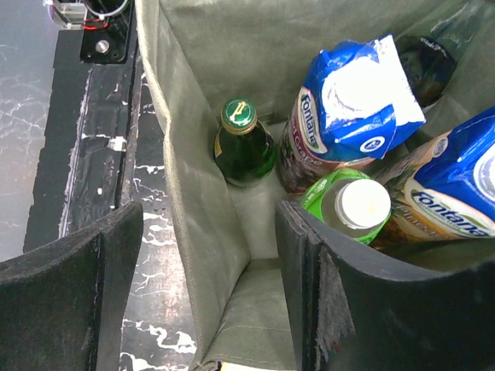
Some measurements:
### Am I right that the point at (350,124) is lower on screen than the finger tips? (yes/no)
no

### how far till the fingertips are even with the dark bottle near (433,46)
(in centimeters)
around 12.5 cm

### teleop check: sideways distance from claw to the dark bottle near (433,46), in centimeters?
right 15.1 cm

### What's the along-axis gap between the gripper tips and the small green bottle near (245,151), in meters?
around 0.128 m

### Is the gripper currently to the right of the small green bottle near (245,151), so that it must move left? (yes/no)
no

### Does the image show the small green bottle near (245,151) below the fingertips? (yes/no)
no

